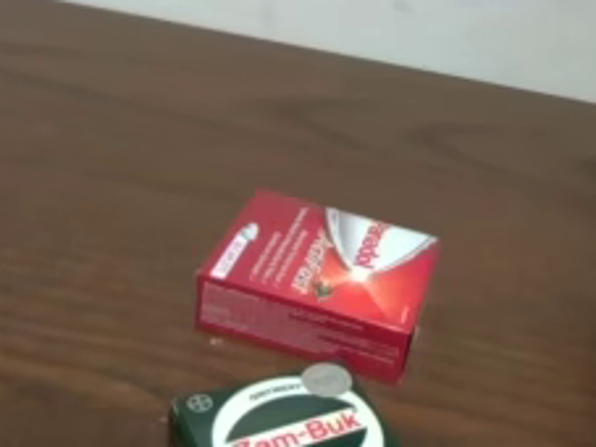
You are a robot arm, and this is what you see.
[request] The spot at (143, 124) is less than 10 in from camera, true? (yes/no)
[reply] no
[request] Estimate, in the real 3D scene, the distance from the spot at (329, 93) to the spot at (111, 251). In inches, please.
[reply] around 8.3 in
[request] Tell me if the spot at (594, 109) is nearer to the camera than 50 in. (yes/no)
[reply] yes
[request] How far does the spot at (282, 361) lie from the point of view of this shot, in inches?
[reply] around 13.8 in
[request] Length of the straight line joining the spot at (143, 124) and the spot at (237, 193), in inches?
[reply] around 3.2 in
